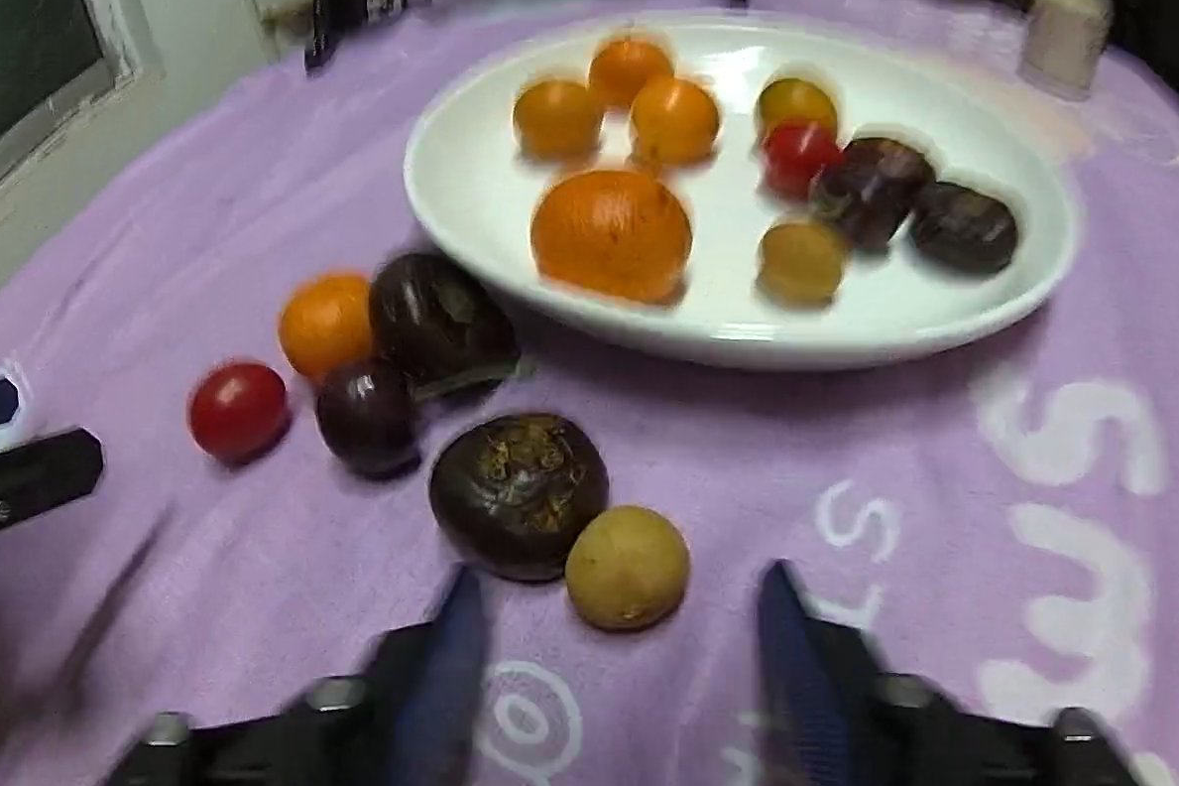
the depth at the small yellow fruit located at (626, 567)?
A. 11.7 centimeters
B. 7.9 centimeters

A

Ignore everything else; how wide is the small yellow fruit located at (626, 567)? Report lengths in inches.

1.0 inches.

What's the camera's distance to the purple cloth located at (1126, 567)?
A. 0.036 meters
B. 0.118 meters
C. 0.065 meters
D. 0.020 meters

B

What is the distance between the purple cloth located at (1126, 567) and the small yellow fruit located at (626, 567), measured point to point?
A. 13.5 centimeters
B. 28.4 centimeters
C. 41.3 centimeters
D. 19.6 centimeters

A

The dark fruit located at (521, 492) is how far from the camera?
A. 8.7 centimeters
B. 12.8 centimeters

B

